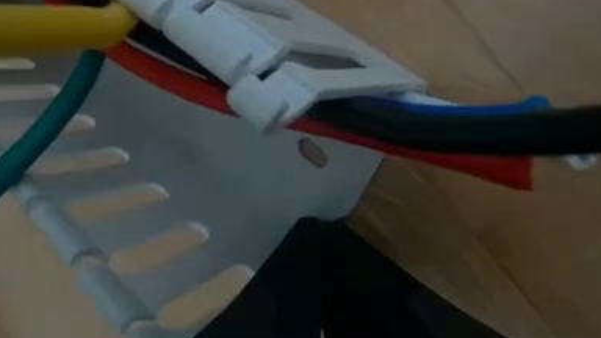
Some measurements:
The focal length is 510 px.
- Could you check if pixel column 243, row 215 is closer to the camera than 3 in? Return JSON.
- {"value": false}
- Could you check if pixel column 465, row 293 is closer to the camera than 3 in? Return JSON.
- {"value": false}
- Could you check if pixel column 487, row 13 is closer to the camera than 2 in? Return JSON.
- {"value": false}
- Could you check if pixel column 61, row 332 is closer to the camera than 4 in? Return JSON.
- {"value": false}
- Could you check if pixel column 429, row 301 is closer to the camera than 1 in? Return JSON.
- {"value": false}
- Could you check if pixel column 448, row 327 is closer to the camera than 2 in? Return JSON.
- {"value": false}
